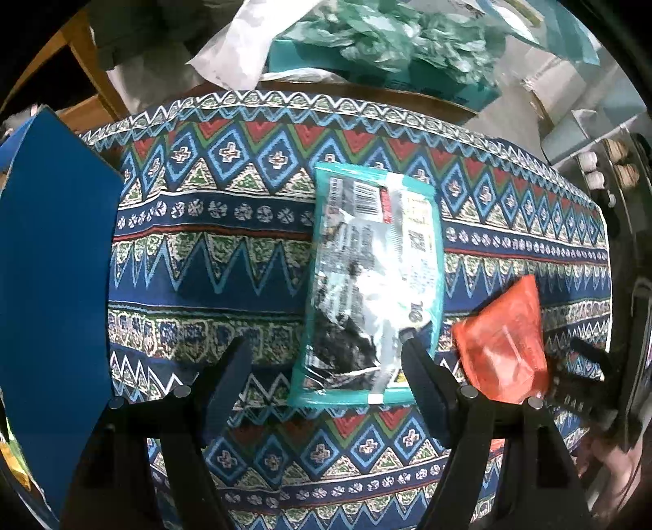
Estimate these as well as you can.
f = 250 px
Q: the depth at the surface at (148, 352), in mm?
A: The depth is 125 mm.
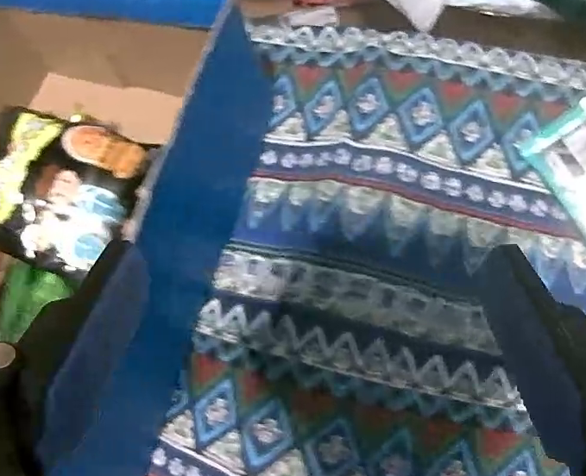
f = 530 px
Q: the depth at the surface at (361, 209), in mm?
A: The depth is 311 mm.
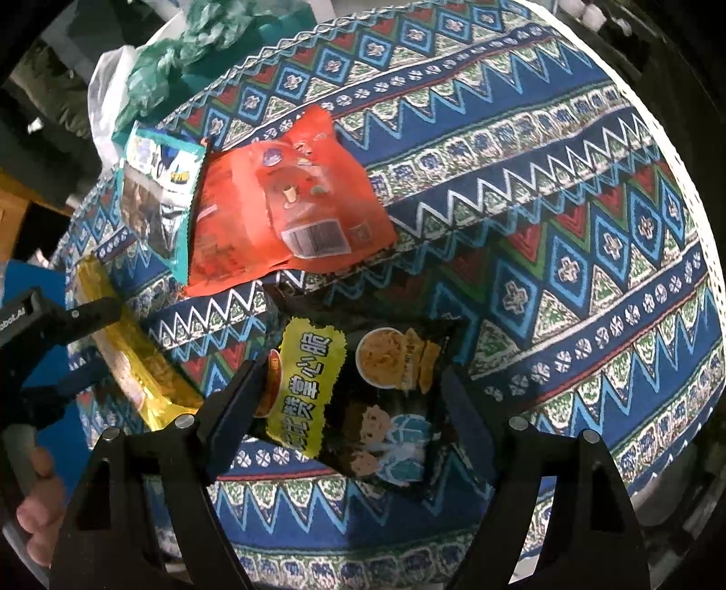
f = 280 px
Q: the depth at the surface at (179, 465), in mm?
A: The depth is 52 mm.
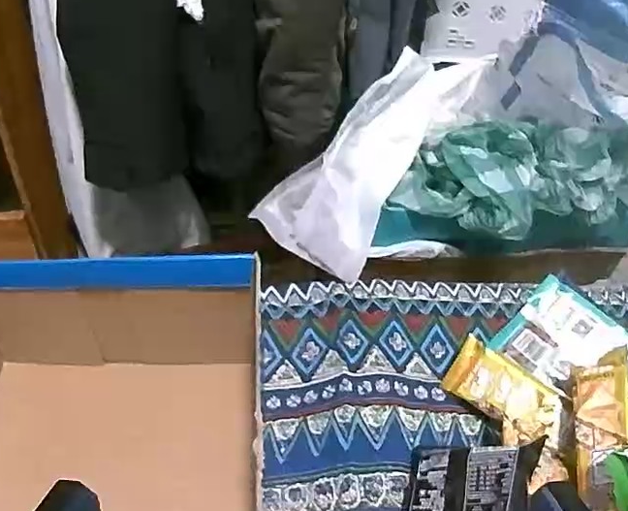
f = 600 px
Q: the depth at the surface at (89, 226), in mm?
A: The depth is 781 mm.
